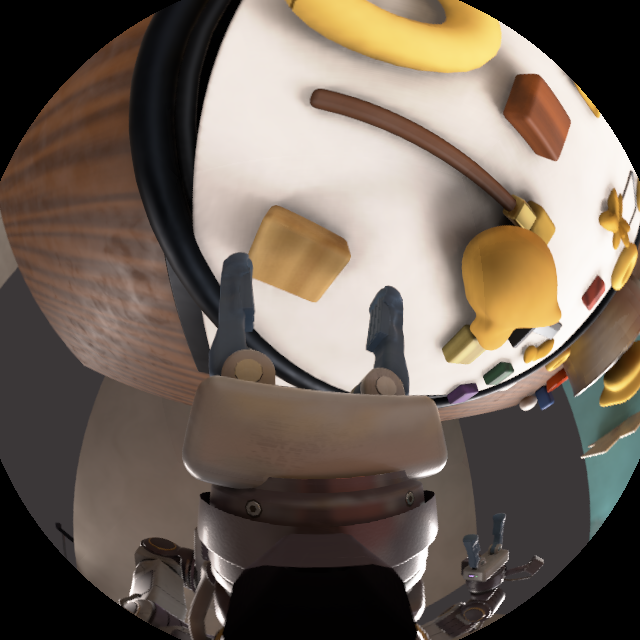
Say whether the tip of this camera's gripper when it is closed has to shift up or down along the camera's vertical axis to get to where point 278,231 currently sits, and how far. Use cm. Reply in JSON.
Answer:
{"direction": "up", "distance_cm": 3.0}

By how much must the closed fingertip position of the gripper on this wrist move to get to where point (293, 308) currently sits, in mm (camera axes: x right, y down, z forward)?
(-23, 11, 79)

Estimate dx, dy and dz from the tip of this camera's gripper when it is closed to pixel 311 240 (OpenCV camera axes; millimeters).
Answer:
(-3, -26, -1)

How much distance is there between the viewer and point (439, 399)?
1.392 feet

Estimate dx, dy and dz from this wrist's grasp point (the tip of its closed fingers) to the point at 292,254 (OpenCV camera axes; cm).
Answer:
(-1.5, -1.9, 0.6)

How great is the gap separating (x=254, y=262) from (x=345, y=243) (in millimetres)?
63

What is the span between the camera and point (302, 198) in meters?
0.12

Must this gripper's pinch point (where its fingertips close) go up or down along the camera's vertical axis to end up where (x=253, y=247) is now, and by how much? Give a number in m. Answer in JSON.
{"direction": "up", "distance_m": 0.024}

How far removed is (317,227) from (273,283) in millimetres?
49

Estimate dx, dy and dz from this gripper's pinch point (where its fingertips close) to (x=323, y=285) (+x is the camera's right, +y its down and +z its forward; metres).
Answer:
(0.005, -0.002, 0.024)

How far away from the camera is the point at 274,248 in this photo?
0.12m

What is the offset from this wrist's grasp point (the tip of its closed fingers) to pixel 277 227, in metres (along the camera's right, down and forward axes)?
(-0.022, -0.032, -0.008)

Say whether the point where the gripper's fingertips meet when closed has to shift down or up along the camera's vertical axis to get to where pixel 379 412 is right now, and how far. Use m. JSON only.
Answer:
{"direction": "down", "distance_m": 0.046}

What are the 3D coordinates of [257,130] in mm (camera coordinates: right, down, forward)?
(-38, -116, 87)

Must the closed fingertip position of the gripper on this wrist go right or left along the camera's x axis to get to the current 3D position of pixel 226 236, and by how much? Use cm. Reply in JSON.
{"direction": "left", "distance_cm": 6.9}

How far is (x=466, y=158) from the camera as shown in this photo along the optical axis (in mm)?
84

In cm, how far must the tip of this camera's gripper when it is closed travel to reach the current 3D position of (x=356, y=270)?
6.1

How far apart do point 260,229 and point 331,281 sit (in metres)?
0.06

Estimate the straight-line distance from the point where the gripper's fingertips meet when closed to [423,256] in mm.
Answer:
101

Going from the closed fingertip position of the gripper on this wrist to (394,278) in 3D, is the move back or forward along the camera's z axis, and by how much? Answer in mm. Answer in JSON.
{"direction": "forward", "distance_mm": 54}
